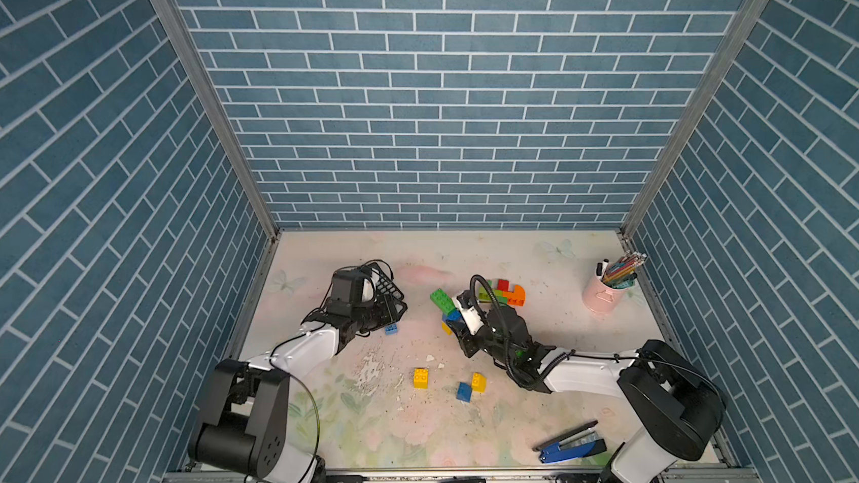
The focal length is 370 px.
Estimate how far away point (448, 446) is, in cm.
82.1
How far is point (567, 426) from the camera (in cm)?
84.0
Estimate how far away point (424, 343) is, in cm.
97.6
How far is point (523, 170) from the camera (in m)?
1.09
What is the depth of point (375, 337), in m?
0.99
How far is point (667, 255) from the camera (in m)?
1.07
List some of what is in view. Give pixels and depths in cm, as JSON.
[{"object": "blue lego brick", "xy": [465, 391], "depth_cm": 87.3}, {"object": "yellow lego brick", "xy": [479, 384], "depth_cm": 89.1}, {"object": "coloured pencils bundle", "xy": [620, 274], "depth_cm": 96.8}, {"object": "yellow lego brick", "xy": [420, 380], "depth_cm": 87.6}, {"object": "blue black stapler", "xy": [571, 446], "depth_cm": 79.6}]
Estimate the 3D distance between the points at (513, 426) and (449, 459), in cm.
15.9
